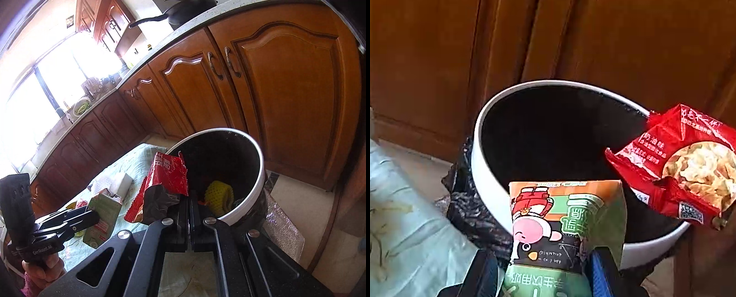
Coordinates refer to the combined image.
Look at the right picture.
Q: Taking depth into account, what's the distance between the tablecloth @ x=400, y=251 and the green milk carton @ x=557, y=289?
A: ~0.14 m
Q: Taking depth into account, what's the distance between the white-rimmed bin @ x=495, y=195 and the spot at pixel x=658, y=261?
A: ~0.14 m
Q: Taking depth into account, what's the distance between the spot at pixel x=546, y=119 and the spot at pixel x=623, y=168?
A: ~0.19 m
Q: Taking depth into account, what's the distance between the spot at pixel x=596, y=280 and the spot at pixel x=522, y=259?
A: ~0.03 m
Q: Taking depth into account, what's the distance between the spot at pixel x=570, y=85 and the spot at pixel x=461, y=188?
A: ~0.16 m
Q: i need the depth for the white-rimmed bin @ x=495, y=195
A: 0.23 m or so.
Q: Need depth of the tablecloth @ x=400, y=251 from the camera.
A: That's 0.20 m.
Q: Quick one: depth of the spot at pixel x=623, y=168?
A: 0.19 m or so.
